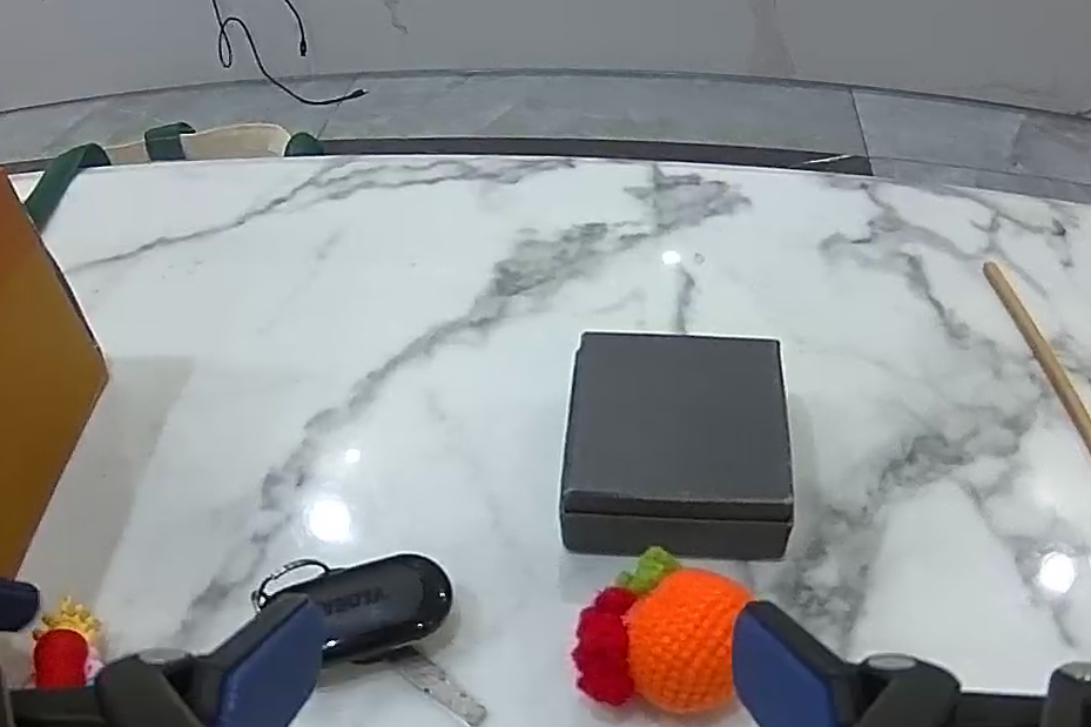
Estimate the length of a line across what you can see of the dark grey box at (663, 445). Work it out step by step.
True size ≈ 7.3 cm
Endpoints: (567, 442), (790, 449)
Apparent size = √((790 - 567)² + (449 - 442)²) = 223 px
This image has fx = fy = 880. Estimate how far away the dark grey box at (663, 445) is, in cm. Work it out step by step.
Distance from the camera = focal length · true size / apparent size = 880 · 7.3 / 223 = 28.8 cm
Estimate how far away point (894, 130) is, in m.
1.17
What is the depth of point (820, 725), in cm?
9.6
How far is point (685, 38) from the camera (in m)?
1.24
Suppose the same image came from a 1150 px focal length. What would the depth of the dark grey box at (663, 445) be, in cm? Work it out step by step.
Distance from the camera = focal length · true size / apparent size = 1150 · 7.3 / 223 = 37.6 cm
